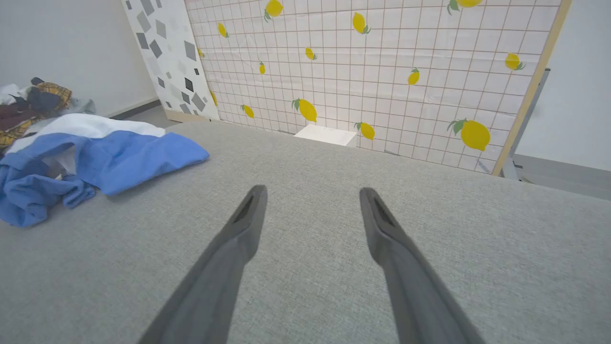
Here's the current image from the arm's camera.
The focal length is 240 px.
Which one's nearer, the spot at (522, 94) or the spot at (115, 38)?
the spot at (522, 94)
Estimate, in the real 3D scene, the distance from the spot at (105, 286) to the spot at (115, 38). Answer in cm.
207.7 cm
Measured from the camera, is the spot at (412, 257) farther than the spot at (363, 166)? Return a boolean.
false
Is it the spot at (226, 287) or the spot at (105, 286) that's closer to the camera?
the spot at (226, 287)
